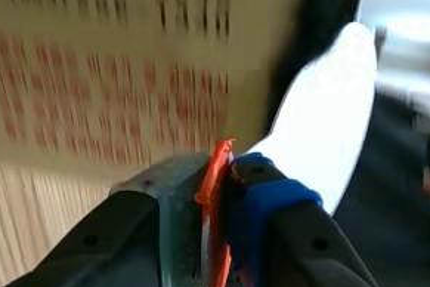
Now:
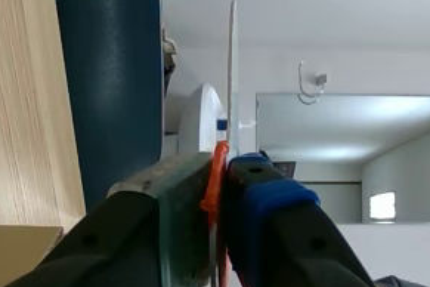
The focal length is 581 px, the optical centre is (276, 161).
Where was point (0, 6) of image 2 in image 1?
out of view
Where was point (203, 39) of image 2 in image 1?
out of view
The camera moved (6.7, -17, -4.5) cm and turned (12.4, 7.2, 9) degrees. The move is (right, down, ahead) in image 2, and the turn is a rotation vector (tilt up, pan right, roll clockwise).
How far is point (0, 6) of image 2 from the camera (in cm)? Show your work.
Same point in image 1: out of view, so can't triangulate
Depth ≈ 38.6 cm
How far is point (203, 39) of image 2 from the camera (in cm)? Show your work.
Same point in image 1: out of view, so can't triangulate
Depth ≈ 278.6 cm
